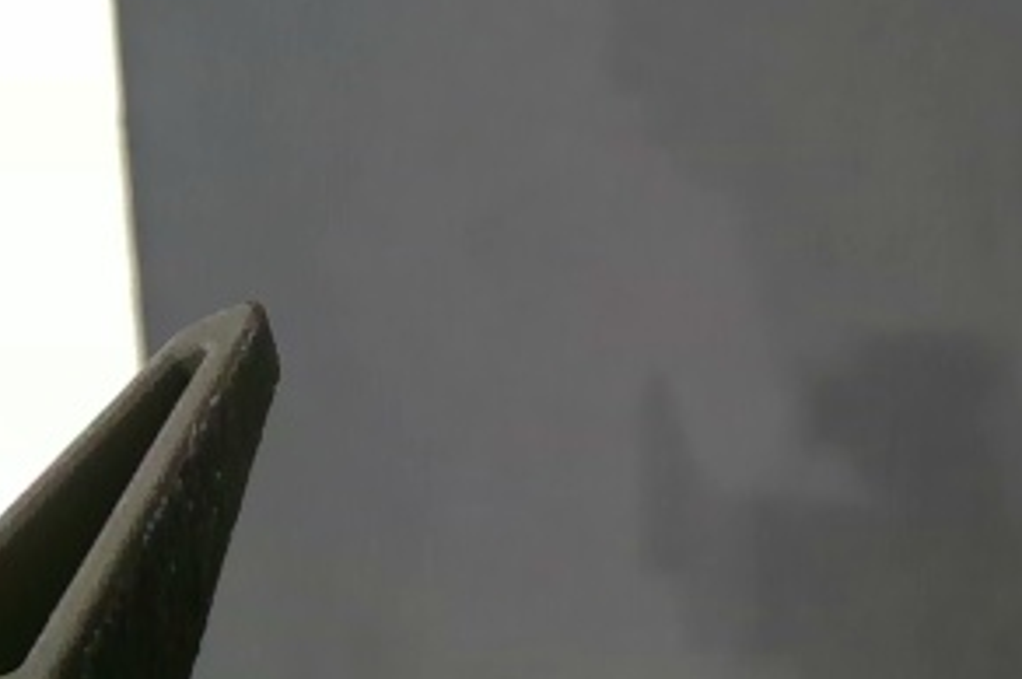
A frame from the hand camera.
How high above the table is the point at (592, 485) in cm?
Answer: About 0.0 cm.
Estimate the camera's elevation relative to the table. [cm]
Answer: About 33.3 cm.
